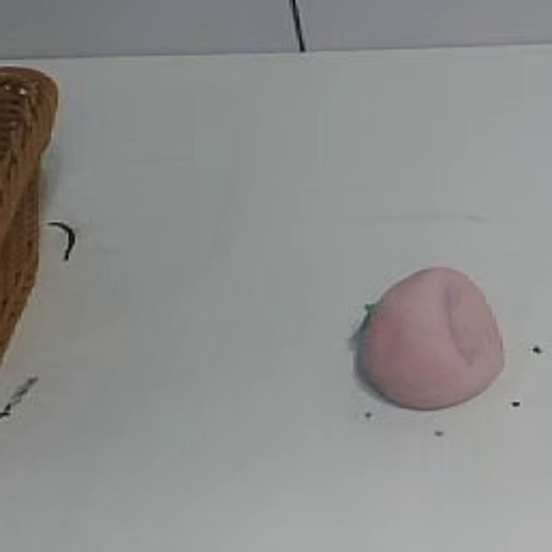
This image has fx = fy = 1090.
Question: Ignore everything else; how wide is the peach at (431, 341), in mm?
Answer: 68 mm

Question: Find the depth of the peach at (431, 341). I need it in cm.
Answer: 47.0 cm

